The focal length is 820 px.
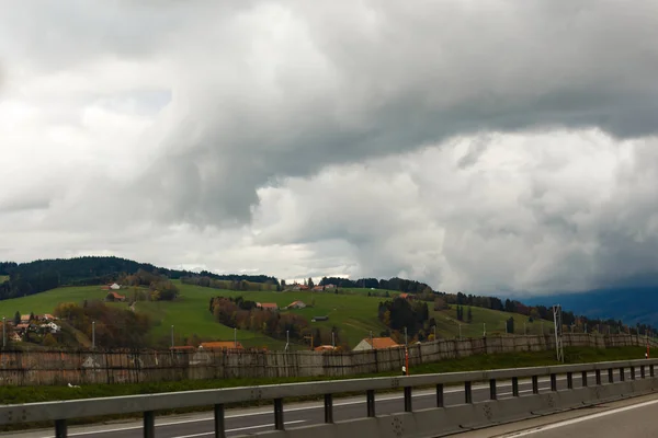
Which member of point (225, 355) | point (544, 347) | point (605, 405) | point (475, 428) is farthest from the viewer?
point (544, 347)

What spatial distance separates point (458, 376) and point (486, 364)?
39456mm

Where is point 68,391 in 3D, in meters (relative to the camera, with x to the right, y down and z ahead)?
(-8.44, 5.60, 26.56)

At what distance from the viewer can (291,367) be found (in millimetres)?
40375

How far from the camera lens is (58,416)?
7.73 metres

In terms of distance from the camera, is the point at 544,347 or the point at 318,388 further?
the point at 544,347

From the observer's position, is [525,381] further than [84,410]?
Yes

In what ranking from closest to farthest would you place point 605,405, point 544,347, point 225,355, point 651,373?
1. point 605,405
2. point 651,373
3. point 225,355
4. point 544,347

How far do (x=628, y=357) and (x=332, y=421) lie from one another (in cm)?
5899

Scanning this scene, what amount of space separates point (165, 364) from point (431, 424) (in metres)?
20.8

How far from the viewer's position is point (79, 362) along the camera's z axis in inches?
1143

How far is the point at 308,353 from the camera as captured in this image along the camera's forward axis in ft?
137

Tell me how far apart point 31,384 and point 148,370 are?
527 centimetres

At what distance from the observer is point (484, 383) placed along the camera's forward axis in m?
39.7

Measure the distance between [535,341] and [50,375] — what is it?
43281 millimetres

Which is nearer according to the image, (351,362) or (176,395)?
(176,395)

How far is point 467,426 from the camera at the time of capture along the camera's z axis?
48.6ft

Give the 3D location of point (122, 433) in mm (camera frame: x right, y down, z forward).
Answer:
(-4324, 4485, 17141)

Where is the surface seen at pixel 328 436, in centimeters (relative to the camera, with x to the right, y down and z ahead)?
(-1, 294, 1107)

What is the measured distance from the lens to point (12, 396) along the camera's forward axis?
24.6 metres

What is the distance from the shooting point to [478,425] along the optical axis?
15.1 metres

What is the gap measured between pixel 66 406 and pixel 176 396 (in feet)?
4.59

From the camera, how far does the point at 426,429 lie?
13453 mm
